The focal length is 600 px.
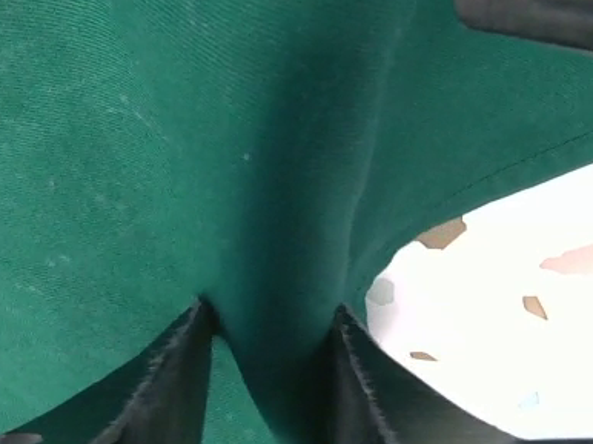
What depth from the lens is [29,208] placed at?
15.3 cm

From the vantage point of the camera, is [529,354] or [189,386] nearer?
[189,386]

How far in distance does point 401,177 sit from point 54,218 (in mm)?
89

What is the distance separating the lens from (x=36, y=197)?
0.150 meters

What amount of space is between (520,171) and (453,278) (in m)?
0.048

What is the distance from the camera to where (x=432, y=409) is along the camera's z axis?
0.083 m

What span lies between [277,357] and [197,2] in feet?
0.250

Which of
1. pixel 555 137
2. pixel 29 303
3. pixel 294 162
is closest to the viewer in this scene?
pixel 294 162

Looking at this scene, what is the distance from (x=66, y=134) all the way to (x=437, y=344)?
5.31 inches

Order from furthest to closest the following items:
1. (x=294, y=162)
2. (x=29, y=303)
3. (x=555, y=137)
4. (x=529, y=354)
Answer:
(x=529, y=354) > (x=29, y=303) > (x=555, y=137) > (x=294, y=162)

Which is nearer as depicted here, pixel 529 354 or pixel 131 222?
pixel 131 222

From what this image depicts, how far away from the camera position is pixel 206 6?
9.8cm

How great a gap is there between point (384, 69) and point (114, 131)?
2.46 inches

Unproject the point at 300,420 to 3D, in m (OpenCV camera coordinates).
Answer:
(0.001, 0.047, 0.142)

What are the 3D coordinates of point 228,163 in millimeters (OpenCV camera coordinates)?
(-13, -11, 116)

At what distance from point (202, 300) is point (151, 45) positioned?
0.216ft

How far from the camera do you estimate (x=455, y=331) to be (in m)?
0.197

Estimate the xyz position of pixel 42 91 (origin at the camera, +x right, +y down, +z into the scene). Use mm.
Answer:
(-55, -29, 130)

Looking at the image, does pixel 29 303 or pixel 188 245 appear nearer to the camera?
pixel 188 245

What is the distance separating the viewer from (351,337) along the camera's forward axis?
0.390 feet

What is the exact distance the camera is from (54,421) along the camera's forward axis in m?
0.081

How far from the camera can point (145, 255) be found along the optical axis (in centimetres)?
15.6

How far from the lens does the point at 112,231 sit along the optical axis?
154mm
